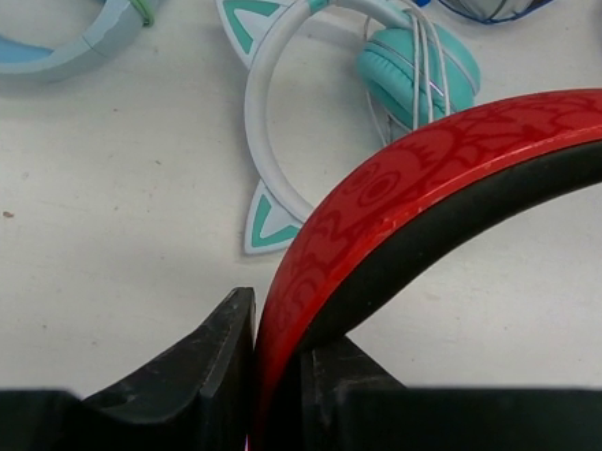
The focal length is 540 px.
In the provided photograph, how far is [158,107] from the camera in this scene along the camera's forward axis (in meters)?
0.38

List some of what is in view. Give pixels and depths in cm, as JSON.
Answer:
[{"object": "headphones", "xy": [486, 149], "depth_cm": 9.3}]

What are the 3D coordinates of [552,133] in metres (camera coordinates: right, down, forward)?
(0.043, -0.016, 0.092)

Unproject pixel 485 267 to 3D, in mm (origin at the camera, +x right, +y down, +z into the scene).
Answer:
(139, 32, 404)

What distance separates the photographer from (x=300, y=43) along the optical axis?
404mm

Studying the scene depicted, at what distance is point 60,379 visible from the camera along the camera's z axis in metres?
0.35

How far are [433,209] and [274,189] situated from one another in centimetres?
27.1

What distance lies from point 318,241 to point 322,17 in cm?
34.3

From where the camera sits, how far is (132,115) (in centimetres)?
38.0

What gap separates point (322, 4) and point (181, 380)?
1.073 ft

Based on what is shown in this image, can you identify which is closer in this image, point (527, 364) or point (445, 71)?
point (445, 71)

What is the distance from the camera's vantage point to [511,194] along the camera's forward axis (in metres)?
0.10

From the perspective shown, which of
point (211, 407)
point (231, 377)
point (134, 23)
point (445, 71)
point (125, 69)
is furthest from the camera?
point (125, 69)

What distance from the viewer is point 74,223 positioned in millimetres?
366

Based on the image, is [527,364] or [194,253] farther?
[527,364]

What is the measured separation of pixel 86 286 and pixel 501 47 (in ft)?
1.18

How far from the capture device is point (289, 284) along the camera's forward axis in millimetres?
106

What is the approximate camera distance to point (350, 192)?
10.7cm
